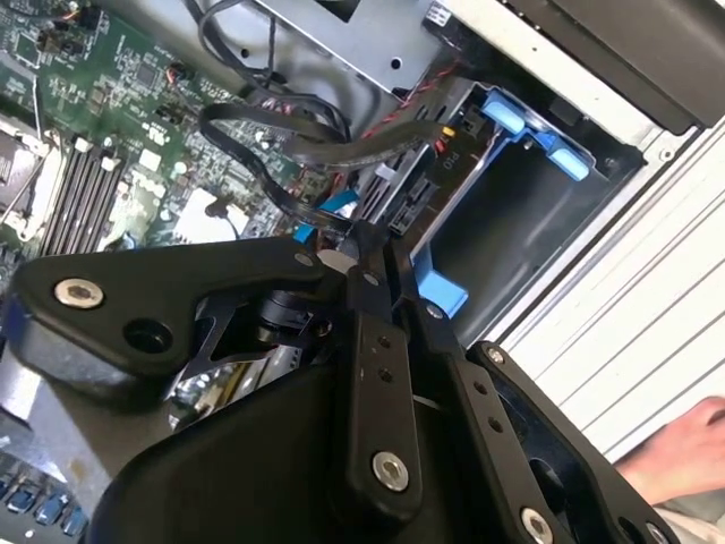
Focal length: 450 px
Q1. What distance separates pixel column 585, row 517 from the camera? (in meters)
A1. 0.084 metres

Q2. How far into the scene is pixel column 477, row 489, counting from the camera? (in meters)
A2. 0.073 metres

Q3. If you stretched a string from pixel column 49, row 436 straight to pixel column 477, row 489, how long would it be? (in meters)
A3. 0.067 metres

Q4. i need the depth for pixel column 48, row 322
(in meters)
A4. 0.063 metres

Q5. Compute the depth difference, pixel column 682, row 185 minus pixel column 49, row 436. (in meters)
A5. 0.249 metres

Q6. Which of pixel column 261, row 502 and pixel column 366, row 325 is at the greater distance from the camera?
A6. pixel column 366, row 325

